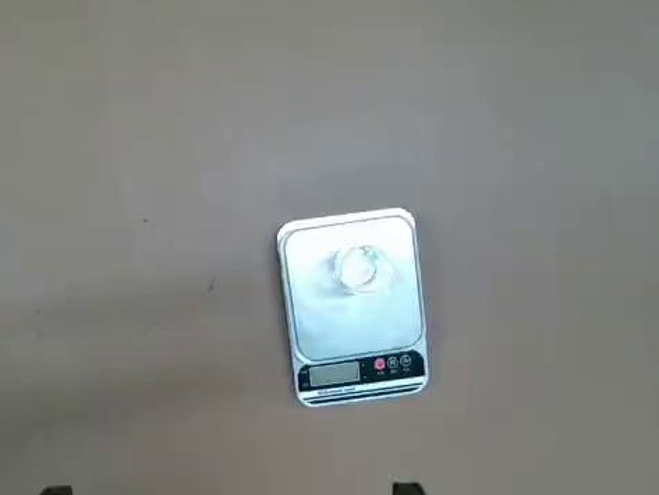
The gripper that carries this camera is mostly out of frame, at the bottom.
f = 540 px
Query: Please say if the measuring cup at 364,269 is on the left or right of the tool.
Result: right
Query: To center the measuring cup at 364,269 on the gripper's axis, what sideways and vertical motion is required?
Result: right 107 millimetres, then up 37 millimetres
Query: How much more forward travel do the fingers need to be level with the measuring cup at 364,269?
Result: ~411 millimetres
